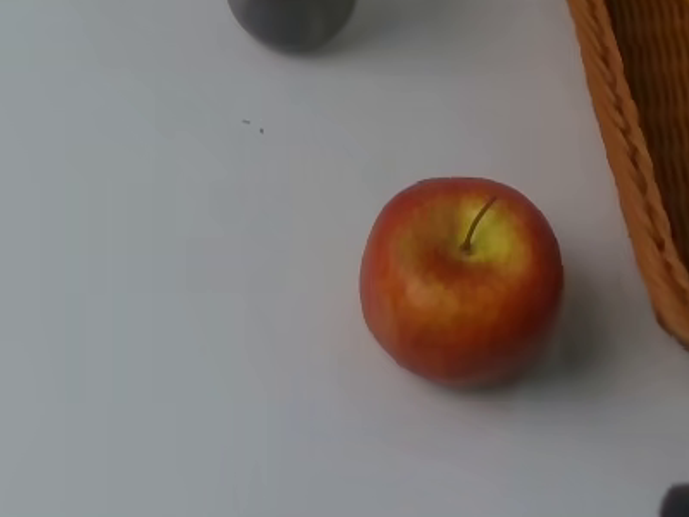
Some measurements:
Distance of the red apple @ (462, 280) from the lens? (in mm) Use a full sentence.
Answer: In this image, the depth of the red apple @ (462, 280) is roughly 384 mm.
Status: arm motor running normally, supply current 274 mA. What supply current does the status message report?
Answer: The reported supply current is 274 mA.
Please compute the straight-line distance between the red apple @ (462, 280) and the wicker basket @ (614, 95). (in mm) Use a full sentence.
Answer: Measured point to point, the red apple @ (462, 280) and the wicker basket @ (614, 95) are 113 mm apart.
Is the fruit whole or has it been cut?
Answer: The fruit is whole.
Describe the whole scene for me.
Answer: A red and yellow apple with its stem showing sits on a pale, mostly bare surface. Part of a brown wicker basket is visible on the right, and the rounded end of a dark grey object shows at the top. A small dark shape also pokes in at the bottom right corner.
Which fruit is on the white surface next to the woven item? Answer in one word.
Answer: Apple
